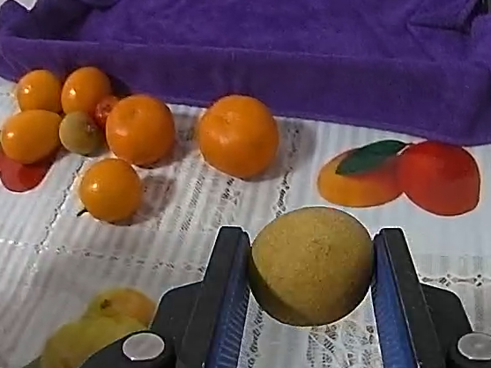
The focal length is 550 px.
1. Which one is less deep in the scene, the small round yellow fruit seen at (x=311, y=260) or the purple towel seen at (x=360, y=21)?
the small round yellow fruit
